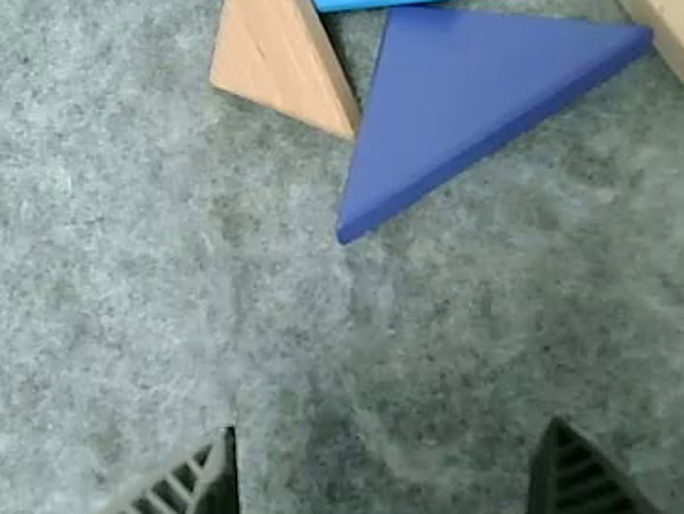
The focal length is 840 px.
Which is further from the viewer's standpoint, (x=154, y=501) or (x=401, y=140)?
(x=401, y=140)

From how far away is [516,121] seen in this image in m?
0.139

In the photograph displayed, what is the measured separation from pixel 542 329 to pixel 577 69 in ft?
0.137

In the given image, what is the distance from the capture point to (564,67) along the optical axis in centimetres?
13.9

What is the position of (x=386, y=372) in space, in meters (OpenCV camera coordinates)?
(0.007, 0.019, 0.135)

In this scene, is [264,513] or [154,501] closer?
[154,501]

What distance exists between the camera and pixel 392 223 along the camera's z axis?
0.142m

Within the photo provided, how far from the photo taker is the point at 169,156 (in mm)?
154

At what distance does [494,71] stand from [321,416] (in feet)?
0.208

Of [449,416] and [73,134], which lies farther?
[73,134]

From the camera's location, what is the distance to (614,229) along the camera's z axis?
13.5 centimetres

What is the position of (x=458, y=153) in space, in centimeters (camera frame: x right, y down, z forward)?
(1.9, -1.7, 13.9)

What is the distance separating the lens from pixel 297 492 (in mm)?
132

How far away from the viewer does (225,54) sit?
15.1 cm

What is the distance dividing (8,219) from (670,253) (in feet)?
0.381

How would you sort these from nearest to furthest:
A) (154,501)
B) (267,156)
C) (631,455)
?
(154,501), (631,455), (267,156)

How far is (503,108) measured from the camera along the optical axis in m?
0.139

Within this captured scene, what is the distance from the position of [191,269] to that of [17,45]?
64 millimetres

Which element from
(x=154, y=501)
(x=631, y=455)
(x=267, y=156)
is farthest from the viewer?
(x=267, y=156)

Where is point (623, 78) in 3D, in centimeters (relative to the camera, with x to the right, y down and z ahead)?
(4.5, -2.9, 14.1)

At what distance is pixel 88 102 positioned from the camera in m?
0.162

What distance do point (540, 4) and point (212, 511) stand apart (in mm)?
102

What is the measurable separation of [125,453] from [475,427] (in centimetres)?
5.9
